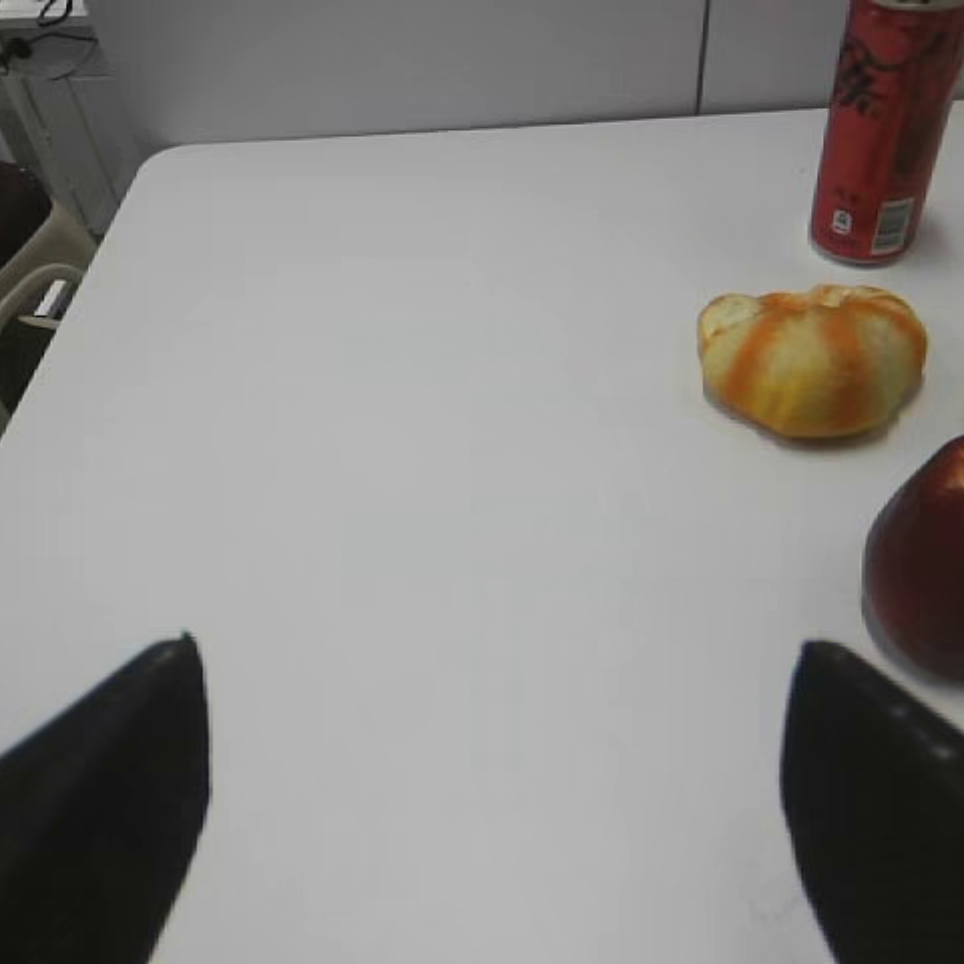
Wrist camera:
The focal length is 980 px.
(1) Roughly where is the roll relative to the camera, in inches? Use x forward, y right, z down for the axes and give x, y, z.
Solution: (16.7, 5.8, -1.5)
